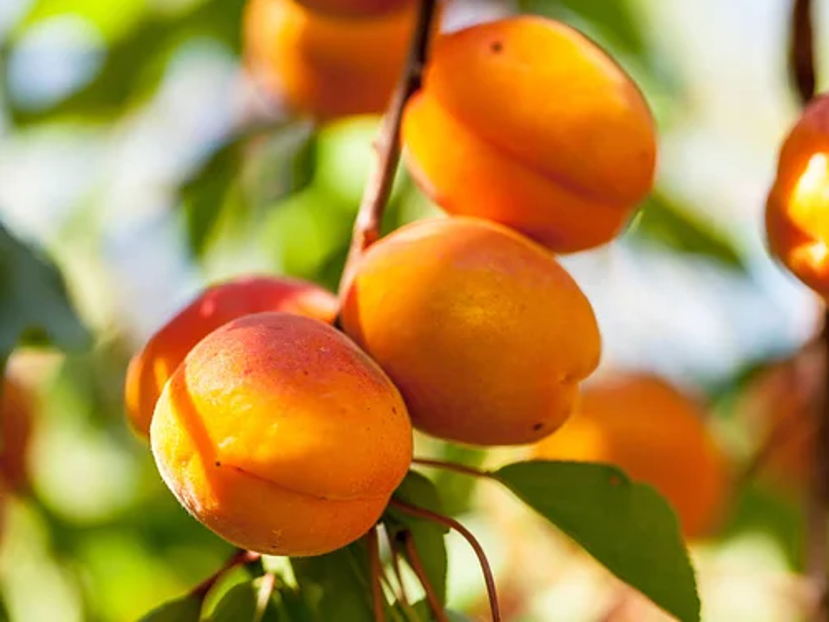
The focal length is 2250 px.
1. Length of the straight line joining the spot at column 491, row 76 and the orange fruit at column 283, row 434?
0.12 m
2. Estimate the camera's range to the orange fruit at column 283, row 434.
0.39 m
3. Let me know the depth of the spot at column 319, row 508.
0.40 m
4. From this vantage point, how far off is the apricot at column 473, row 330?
0.43 m
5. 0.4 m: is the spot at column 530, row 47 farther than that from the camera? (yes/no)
yes
